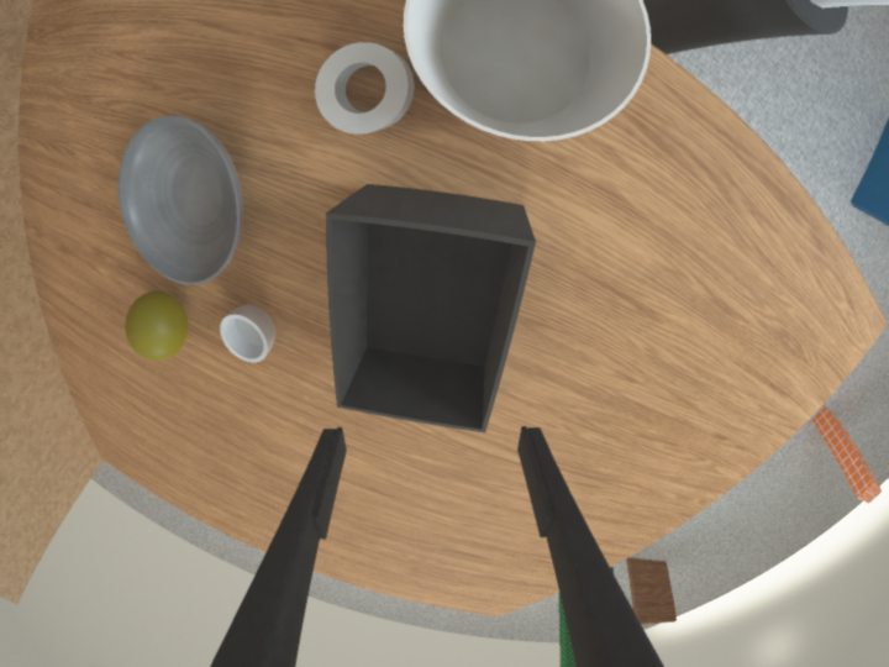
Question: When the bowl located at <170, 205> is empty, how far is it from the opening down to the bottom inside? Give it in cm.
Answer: 3 centimetres.

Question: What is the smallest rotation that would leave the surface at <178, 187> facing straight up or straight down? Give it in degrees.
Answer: 1 deg.

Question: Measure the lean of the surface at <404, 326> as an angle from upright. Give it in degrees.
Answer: 90 deg.

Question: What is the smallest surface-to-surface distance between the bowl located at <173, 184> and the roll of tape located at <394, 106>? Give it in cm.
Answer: 7 centimetres.

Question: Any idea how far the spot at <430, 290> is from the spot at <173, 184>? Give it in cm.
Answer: 24 centimetres.

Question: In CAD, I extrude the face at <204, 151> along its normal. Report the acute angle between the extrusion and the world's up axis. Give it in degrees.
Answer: 27 deg.

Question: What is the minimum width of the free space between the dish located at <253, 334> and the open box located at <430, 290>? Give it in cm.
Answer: 8 centimetres.

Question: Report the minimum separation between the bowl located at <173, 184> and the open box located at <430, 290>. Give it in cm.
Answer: 8 centimetres.

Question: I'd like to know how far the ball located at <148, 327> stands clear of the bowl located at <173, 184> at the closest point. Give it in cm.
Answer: 3 centimetres.

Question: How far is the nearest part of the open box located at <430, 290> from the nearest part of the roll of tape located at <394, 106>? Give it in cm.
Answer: 4 centimetres.

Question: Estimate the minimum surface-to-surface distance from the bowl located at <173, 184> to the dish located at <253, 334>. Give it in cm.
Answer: 4 centimetres.

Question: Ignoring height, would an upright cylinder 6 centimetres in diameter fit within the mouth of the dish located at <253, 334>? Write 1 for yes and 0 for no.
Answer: 0

